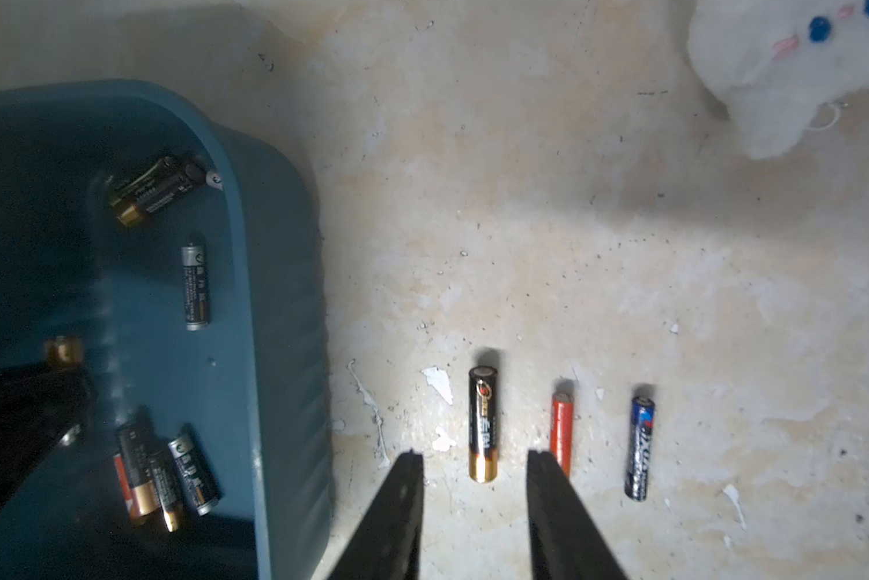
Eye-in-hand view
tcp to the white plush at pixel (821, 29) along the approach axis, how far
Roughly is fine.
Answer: Approximately 3 inches
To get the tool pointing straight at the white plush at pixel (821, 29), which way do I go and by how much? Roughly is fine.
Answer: 4 inches right, then 4 inches up
